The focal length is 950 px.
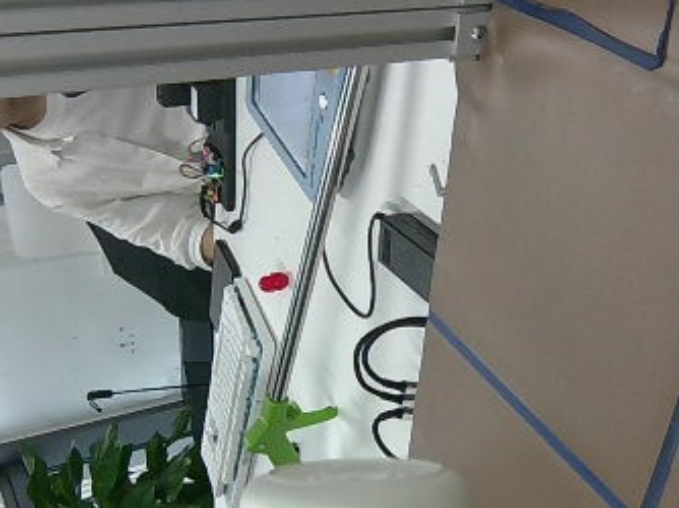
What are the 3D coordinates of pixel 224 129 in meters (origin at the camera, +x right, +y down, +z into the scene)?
(-0.148, -0.161, 1.247)

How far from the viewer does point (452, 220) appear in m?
0.65

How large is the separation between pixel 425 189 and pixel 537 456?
0.30m

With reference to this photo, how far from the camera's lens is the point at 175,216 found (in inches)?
68.65

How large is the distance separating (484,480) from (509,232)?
0.633 ft

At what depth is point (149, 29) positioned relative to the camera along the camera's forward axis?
1.571 ft

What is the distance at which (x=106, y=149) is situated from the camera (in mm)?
1651

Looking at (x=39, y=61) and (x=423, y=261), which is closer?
(x=39, y=61)

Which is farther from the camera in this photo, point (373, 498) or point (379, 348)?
point (379, 348)

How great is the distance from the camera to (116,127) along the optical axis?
1.66 metres

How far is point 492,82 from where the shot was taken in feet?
1.92

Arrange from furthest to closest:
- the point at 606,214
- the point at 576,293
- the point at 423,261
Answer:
1. the point at 423,261
2. the point at 576,293
3. the point at 606,214

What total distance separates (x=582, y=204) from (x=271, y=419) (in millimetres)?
583

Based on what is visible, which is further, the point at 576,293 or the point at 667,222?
the point at 576,293

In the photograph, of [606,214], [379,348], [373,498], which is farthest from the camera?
[379,348]

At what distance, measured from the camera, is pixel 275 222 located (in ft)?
3.82

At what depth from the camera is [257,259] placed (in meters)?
1.24

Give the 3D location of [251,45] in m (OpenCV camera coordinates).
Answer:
(-0.046, -0.109, 0.507)

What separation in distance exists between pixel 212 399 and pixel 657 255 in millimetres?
1061

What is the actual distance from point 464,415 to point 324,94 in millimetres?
363

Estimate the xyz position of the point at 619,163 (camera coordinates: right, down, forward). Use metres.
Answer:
(0.147, -0.047, 0.496)

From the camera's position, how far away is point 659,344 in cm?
49.0

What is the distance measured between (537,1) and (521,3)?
0.01 metres
